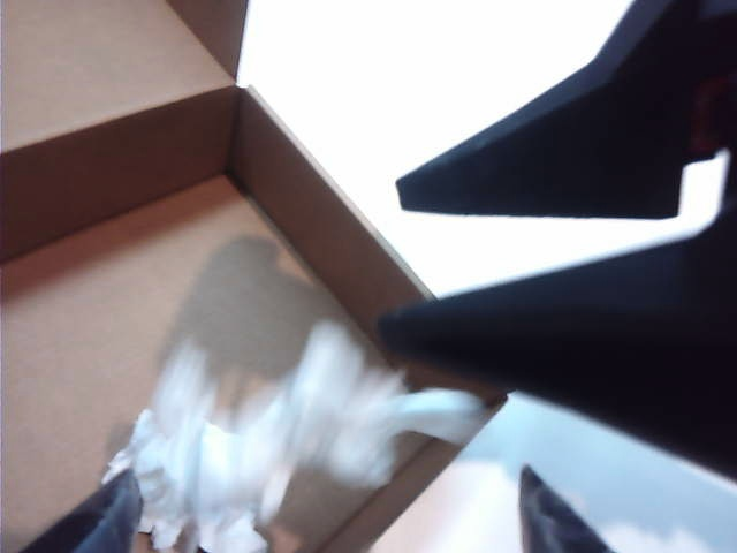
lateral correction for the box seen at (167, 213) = Left.
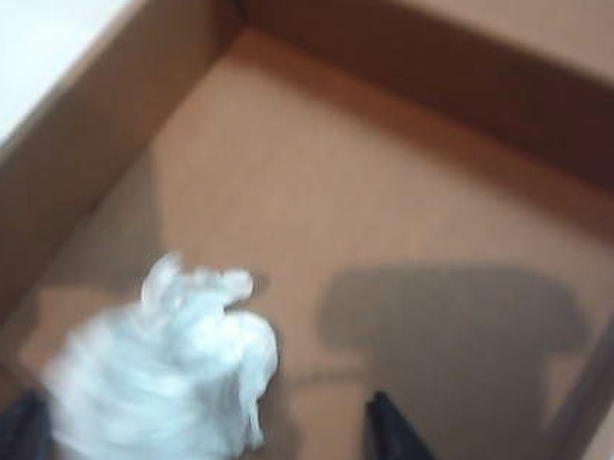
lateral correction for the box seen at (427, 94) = Right.
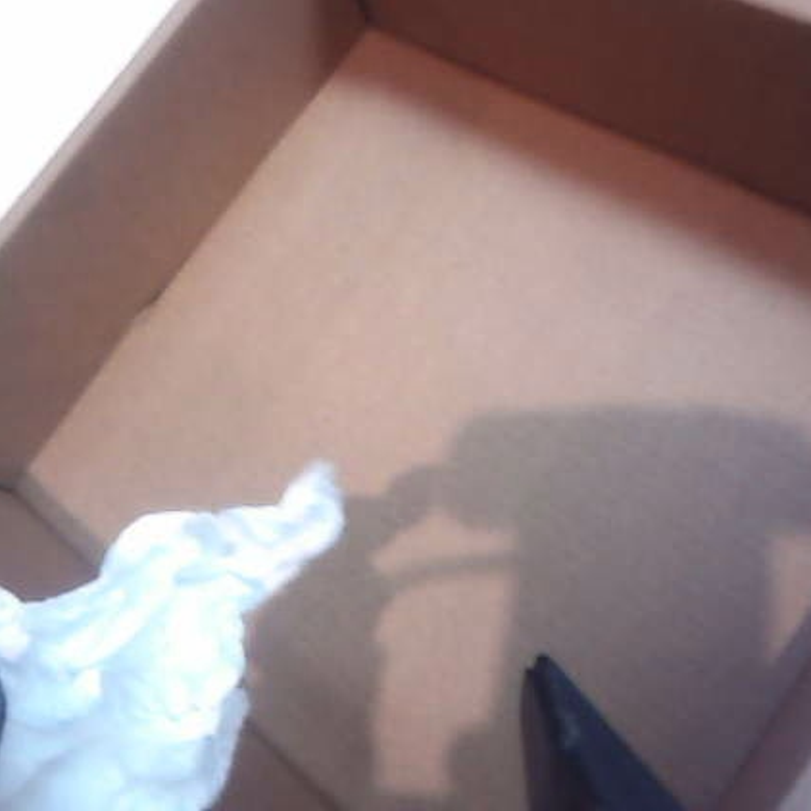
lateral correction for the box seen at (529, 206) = Right.
